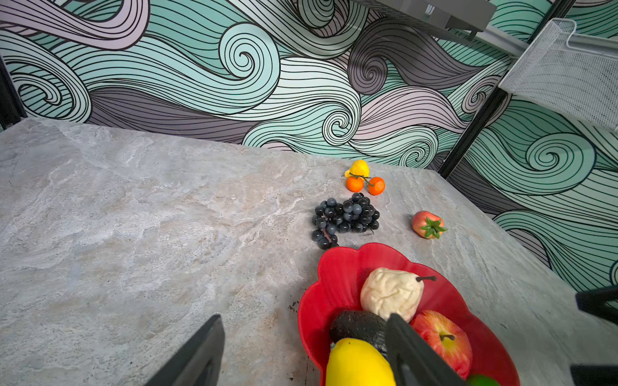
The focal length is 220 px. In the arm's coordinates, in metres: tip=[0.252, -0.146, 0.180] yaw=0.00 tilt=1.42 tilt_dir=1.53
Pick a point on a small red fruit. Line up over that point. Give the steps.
Small red fruit: pixel (441, 333)
Where the gripper would land: below the picture
Gap right in the picture ≈ 0.185 m
Gap up in the picture ≈ 0.062 m
Picture right, in the arm's axes = (cos(yaw), sin(yaw)) = (cos(0.00), sin(0.00)) = (1.000, 0.000)
Picture up, in the arm's axes = (-sin(yaw), cos(yaw)) = (0.000, 1.000)
Move = gap right · picture right + gap up · picture up = 0.185 · (1.000, 0.000) + 0.062 · (0.000, 1.000) = (0.185, 0.062) m
New position = tip + move = (0.252, -0.146) + (0.185, 0.062) = (0.437, -0.084) m
Distance to move = √(0.185² + 0.062²) = 0.195 m
Already lined up (within 0.02 m)? 0.195 ≥ 0.02, so no
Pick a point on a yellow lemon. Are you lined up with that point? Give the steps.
Yellow lemon: pixel (357, 366)
Where the gripper would land: below the picture
Gap right in the picture ≈ 0.073 m
Gap up in the picture ≈ 0.020 m
Picture right, in the arm's axes = (cos(yaw), sin(yaw)) = (cos(0.00), sin(0.00)) = (1.000, 0.000)
Picture up, in the arm's axes = (-sin(yaw), cos(yaw)) = (0.000, 1.000)
Move = gap right · picture right + gap up · picture up = 0.073 · (1.000, 0.000) + 0.020 · (0.000, 1.000) = (0.073, 0.020) m
New position = tip + move = (0.252, -0.146) + (0.073, 0.020) = (0.325, -0.126) m
Distance to move = √(0.073² + 0.020²) = 0.076 m
Lined up (within 0.02 m)? 0.076 ≥ 0.02, so no
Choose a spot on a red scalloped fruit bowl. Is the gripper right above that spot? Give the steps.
Red scalloped fruit bowl: pixel (346, 266)
Where the gripper would land: below the picture
Gap right in the picture ≈ 0.103 m
Gap up in the picture ≈ 0.152 m
Picture right, in the arm's axes = (cos(yaw), sin(yaw)) = (cos(0.00), sin(0.00)) = (1.000, 0.000)
Picture up, in the arm's axes = (-sin(yaw), cos(yaw)) = (0.000, 1.000)
Move = gap right · picture right + gap up · picture up = 0.103 · (1.000, 0.000) + 0.152 · (0.000, 1.000) = (0.103, 0.152) m
New position = tip + move = (0.252, -0.146) + (0.103, 0.152) = (0.355, 0.006) m
Distance to move = √(0.103² + 0.152²) = 0.184 m
Lined up (within 0.02 m)? 0.184 ≥ 0.02, so no
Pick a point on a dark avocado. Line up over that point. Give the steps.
Dark avocado: pixel (359, 325)
Where the gripper would land: below the picture
Gap right in the picture ≈ 0.099 m
Gap up in the picture ≈ 0.069 m
Picture right, in the arm's axes = (cos(yaw), sin(yaw)) = (cos(0.00), sin(0.00)) = (1.000, 0.000)
Picture up, in the arm's axes = (-sin(yaw), cos(yaw)) = (0.000, 1.000)
Move = gap right · picture right + gap up · picture up = 0.099 · (1.000, 0.000) + 0.069 · (0.000, 1.000) = (0.099, 0.069) m
New position = tip + move = (0.252, -0.146) + (0.099, 0.069) = (0.351, -0.077) m
Distance to move = √(0.099² + 0.069²) = 0.121 m
Already lined up (within 0.02 m)? 0.121 ≥ 0.02, so no
